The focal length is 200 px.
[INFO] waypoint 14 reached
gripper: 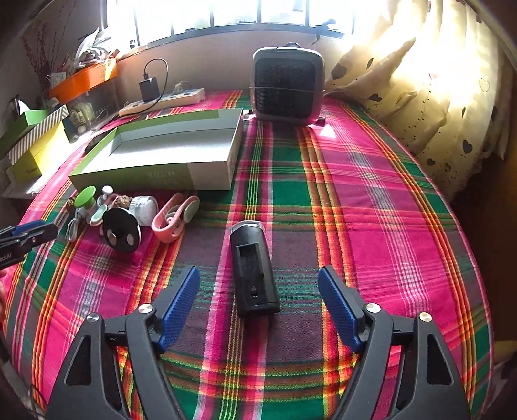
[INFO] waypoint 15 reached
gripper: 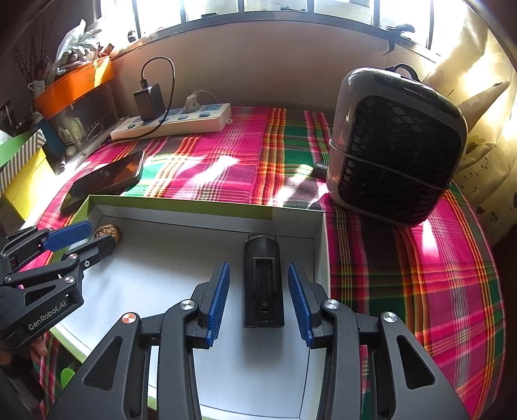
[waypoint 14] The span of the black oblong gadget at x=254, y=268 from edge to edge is 24 mm.
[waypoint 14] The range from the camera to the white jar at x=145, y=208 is 153 mm.
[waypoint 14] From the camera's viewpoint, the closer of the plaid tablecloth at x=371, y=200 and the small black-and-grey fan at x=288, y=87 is the plaid tablecloth.
